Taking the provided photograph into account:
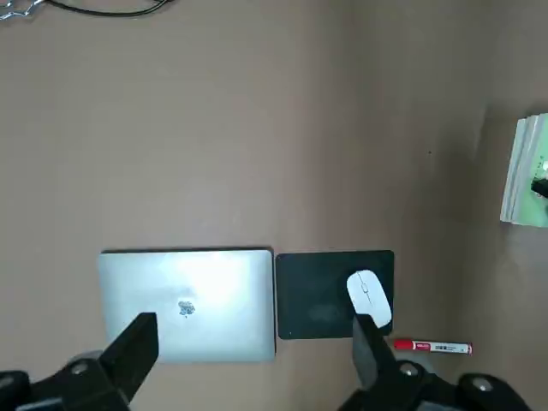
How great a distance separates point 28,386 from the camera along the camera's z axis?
96 mm

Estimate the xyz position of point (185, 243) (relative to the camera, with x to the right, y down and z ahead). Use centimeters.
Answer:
(-15.8, 5.8, 58.1)

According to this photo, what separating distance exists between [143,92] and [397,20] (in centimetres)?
42.5

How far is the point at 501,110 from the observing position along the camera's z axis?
54.5cm

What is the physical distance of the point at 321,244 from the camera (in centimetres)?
58.2

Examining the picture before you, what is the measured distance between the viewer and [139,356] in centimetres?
12.3

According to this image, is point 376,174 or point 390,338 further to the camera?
point 390,338

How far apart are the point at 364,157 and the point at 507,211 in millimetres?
260

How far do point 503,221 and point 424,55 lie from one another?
1.025 feet

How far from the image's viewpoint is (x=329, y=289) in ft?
1.938

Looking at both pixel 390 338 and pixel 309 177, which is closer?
pixel 309 177

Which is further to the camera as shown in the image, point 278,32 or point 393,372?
point 278,32

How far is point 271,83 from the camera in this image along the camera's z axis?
0.539m

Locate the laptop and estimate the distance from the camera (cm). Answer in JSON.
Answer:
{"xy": [187, 303], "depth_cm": 58.9}

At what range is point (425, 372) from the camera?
0.096 metres

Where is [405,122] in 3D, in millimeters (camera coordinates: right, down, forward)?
(215, -145, 549)

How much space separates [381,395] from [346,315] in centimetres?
54.9

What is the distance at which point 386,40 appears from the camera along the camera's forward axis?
528mm
